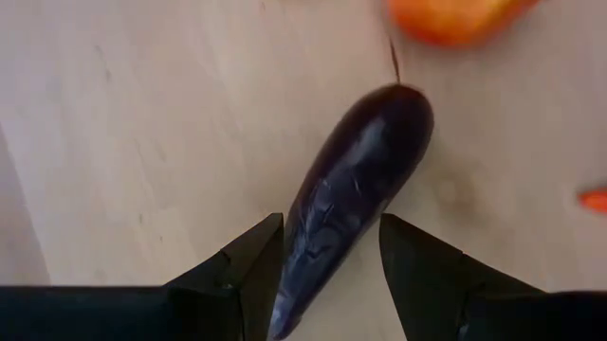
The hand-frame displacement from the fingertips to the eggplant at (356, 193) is 1cm to the right, 0cm up and 3cm forward.
